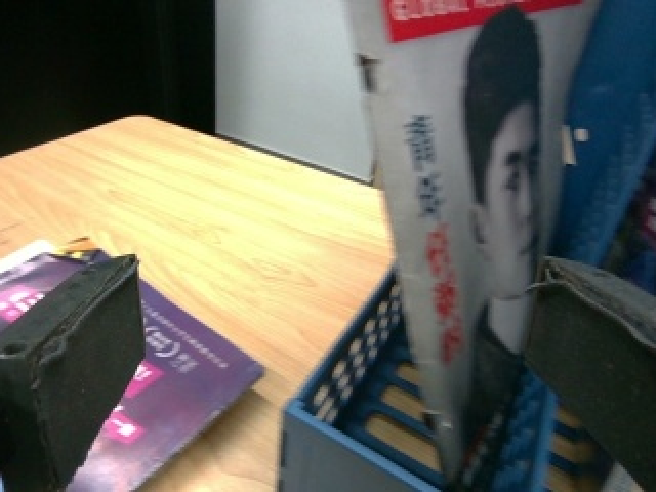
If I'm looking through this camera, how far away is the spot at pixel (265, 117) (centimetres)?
180.7 centimetres
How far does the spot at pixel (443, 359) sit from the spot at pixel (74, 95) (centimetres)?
173.7 centimetres
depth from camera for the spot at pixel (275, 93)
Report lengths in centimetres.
172.3 centimetres
